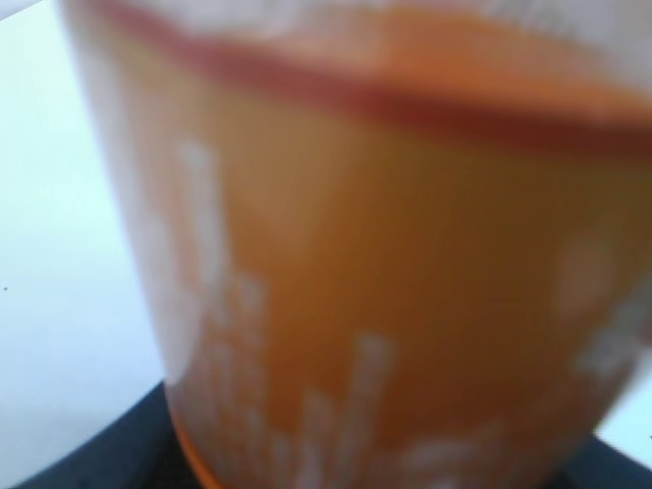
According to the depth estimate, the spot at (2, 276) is 7.8 inches from the camera.
